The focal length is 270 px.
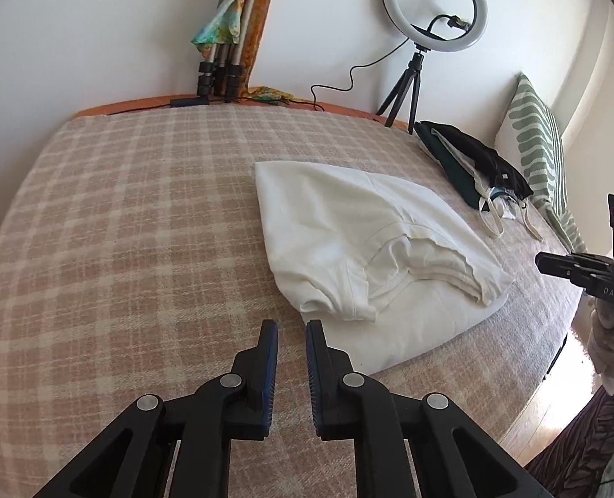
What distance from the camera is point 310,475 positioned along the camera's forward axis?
0.114m

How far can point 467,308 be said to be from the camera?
20.9 cm

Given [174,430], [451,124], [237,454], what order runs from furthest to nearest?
[451,124], [237,454], [174,430]

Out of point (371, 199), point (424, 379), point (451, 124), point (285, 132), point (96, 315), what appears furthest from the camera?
point (451, 124)

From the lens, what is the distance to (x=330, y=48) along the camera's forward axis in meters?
0.445

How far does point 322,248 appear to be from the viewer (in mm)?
194

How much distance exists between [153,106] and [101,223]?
277mm

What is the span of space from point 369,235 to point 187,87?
1.459 feet

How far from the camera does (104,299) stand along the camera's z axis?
146mm

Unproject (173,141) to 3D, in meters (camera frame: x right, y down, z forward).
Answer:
(-0.163, -0.136, 0.290)

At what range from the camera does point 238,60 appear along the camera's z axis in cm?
36.2

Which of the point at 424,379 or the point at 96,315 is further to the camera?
the point at 424,379

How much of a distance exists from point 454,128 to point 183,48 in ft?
1.796

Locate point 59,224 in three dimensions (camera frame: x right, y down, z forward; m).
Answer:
(-0.220, -0.024, 0.168)

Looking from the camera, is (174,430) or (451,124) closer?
(174,430)

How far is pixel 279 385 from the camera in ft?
0.480

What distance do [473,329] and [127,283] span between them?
0.956 feet

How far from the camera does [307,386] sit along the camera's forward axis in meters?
0.150

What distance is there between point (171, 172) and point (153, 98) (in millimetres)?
280

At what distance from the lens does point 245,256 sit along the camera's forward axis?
20.3 centimetres

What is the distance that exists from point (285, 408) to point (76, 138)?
1.341 ft

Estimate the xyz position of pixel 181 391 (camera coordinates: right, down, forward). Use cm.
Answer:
(-7.0, 8.1, 12.7)

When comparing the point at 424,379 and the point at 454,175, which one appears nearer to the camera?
the point at 424,379
